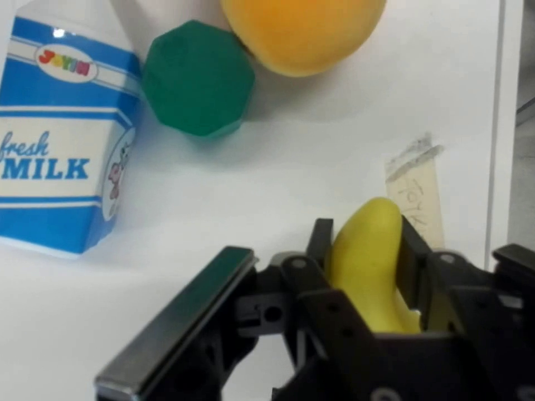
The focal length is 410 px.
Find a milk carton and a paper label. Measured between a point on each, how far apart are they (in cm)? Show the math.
Milk carton: pixel (50, 145), depth ≈ 14.0 cm
Paper label: pixel (417, 197), depth ≈ 19.7 cm
Gap in the image plane ≈ 14.4 cm
Depth gap = 19.7 - 14.0 = 5.7 cm
Distance = √(gap in the image plane² + depth gap²) = √(14.4² + 5.7²) = 15.5 cm
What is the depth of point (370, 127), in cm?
19.1
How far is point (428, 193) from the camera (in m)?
0.197
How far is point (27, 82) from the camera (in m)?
0.137
